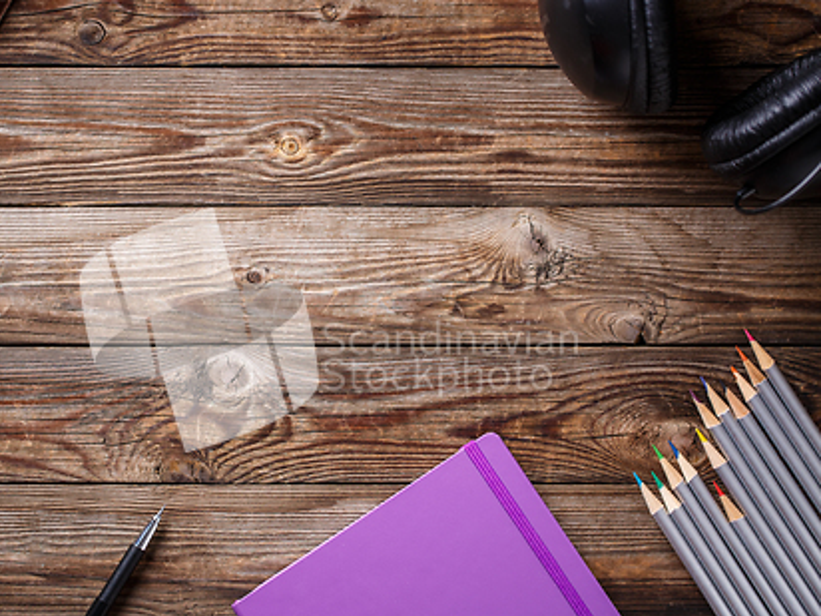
distance the black pen at <108, 595> and the purple notebook at <445, 579>
(Unit: m) Roughly is fine. -> ~0.15 metres
How much distance separates the camera from the colored pencil at <732, 561>? (Unit: m) Roughly is fine. -> ~0.34 metres
If I'm looking through this camera, how far away is the black pen? (Unit: m) Roughly is fine. -> ~0.34 metres
